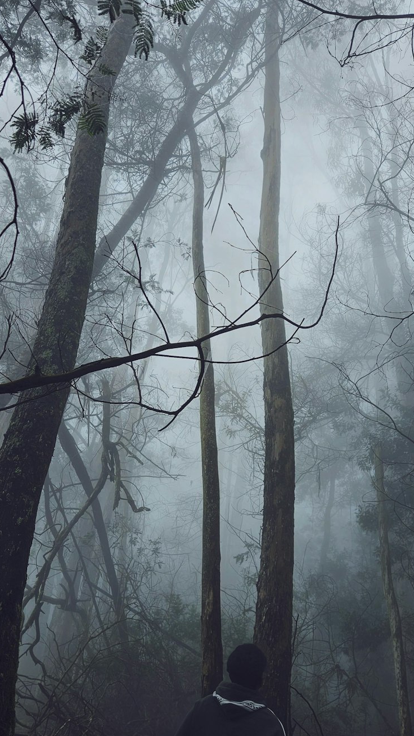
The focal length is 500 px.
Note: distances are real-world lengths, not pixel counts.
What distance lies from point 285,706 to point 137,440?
31.1 ft

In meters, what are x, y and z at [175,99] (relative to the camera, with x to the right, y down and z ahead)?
(-0.60, -5.22, 10.11)

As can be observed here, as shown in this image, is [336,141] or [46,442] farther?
[336,141]

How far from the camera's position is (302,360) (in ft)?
58.0

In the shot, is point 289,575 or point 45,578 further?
point 45,578

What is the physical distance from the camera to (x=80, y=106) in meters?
2.98

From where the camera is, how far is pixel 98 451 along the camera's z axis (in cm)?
1574

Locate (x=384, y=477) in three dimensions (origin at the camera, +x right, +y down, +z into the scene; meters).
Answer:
(3.79, 2.35, 10.38)

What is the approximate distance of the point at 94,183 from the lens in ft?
17.0

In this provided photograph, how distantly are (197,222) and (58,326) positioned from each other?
4.07m

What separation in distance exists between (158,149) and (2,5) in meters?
4.20

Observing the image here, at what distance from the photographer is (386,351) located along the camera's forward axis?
16.5m

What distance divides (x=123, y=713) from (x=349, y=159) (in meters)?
20.5

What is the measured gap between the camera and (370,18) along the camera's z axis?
2.00m

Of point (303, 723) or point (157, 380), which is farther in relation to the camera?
point (157, 380)

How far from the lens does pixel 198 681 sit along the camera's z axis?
316 inches

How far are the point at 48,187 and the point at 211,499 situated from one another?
43.6ft

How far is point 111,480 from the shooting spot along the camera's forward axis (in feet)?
26.6

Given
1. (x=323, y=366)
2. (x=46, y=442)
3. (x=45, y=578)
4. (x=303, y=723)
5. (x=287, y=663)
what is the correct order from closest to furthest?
(x=46, y=442) → (x=287, y=663) → (x=45, y=578) → (x=303, y=723) → (x=323, y=366)

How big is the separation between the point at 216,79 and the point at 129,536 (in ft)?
40.9

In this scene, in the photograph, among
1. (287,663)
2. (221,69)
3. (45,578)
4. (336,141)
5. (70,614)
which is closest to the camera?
(287,663)

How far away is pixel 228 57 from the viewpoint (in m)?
10.6

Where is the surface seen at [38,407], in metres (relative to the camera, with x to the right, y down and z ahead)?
(-1.28, 0.31, 3.83)
